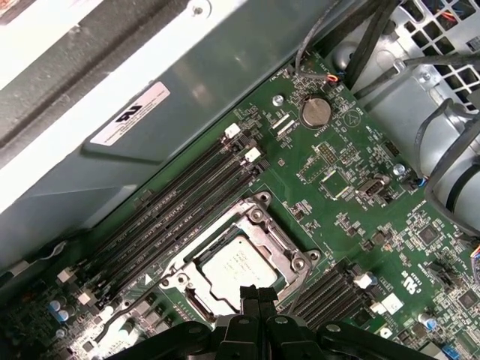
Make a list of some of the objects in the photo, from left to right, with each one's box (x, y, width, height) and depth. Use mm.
1. green motherboard: [2, 64, 478, 296], 216 mm
2. black memory slot: [88, 154, 145, 124], 211 mm
3. black memory slot: [102, 162, 140, 118], 211 mm
4. black cable: [287, 267, 27, 49], 212 mm
5. black cable: [295, 0, 48, 80], 168 mm
6. black cable: [315, 0, 65, 58], 223 mm
7. black cable: [344, 0, 54, 88], 217 mm
8. black cable: [354, 54, 126, 46], 194 mm
9. black cable: [412, 98, 41, 80], 226 mm
10. black cable: [424, 116, 56, 121], 155 mm
11. black cable: [446, 163, 34, 50], 217 mm

